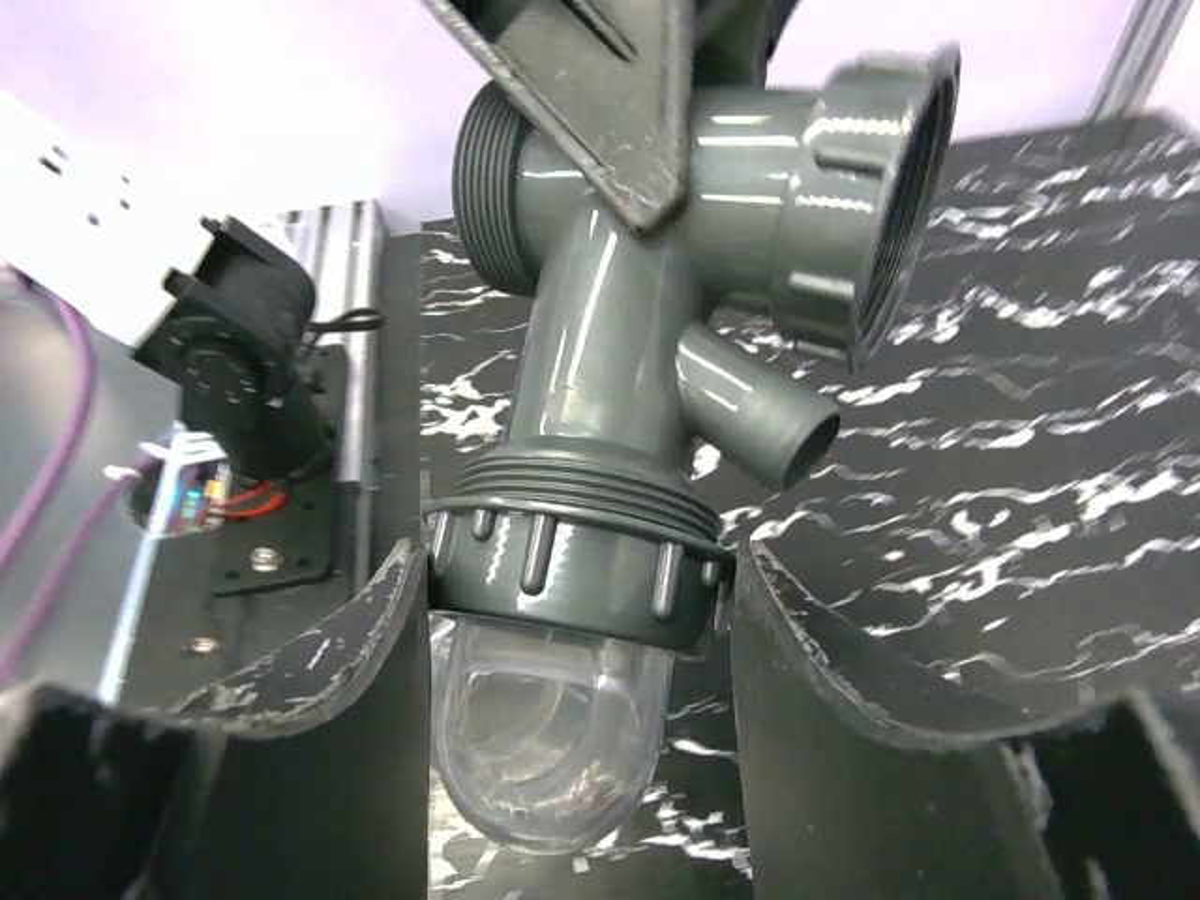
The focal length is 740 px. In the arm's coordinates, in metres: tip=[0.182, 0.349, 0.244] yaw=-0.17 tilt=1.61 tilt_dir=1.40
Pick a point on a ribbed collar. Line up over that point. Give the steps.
Ribbed collar: at (563, 537)
Spot straight below the gripper: (598, 553)
Gap right in the picture: about -0.005 m
Gap up in the picture: about -0.009 m (measured in the arm's xy plane; from this camera angle, the point appears above the landing spot)
Picture right, in the arm's axes = (cos(yaw), sin(yaw)) = (cos(-0.17), sin(-0.17)) = (0.986, -0.169)
Picture up, in the arm's axes = (-sin(yaw), cos(yaw)) = (0.169, 0.986)
Move = gap right * picture right + gap up * picture up = -0.005 * (0.986, -0.169) + (-0.009) * (0.169, 0.986) = (-0.006, -0.008) m
Target = tip + move = (0.182, 0.349) + (-0.006, -0.008) = (0.176, 0.341) m
Length of the move = sqrt((-0.006)^2 + (-0.008)^2) = 0.010 m
Lined up to begin with (within 0.02 m)? 0.010 < 0.02, so yes
